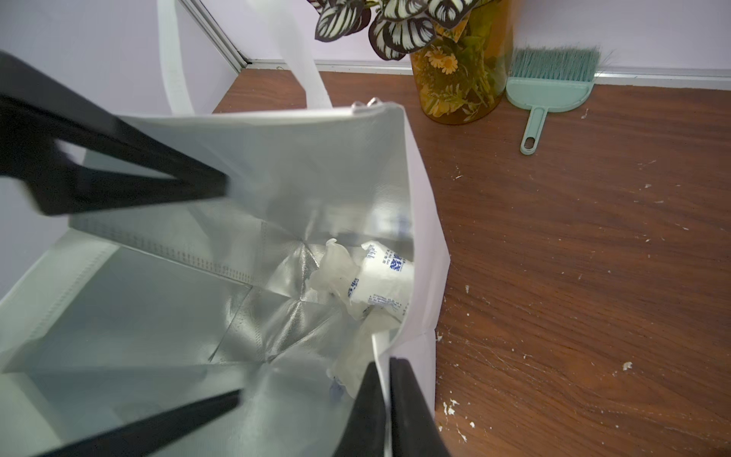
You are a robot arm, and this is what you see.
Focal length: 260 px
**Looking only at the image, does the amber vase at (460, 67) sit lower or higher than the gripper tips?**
Higher.

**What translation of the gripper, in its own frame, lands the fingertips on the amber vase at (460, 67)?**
4.3 inches right, 4.6 inches up, 13.5 inches forward.

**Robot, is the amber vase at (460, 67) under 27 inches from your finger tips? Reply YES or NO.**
YES.

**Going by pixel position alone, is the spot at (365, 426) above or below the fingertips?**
Below.

